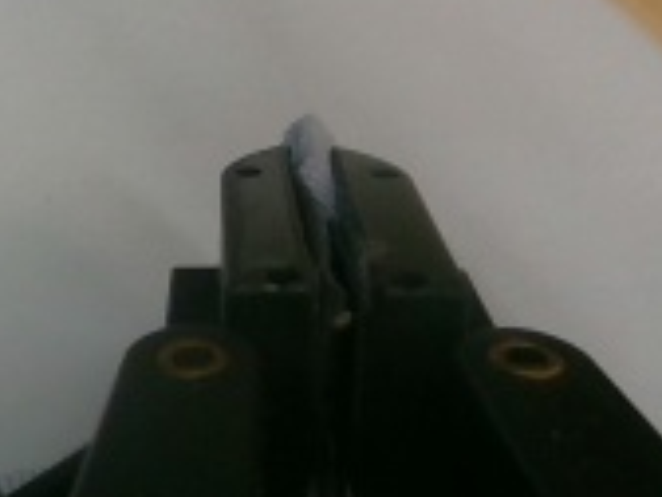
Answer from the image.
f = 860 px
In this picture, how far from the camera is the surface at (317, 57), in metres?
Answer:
Close to 0.168 metres.
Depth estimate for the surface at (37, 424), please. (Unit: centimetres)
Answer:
Close to 13.7 centimetres.
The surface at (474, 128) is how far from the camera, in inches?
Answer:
It's roughly 6.8 inches from the lens.
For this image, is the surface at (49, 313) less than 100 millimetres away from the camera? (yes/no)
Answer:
no
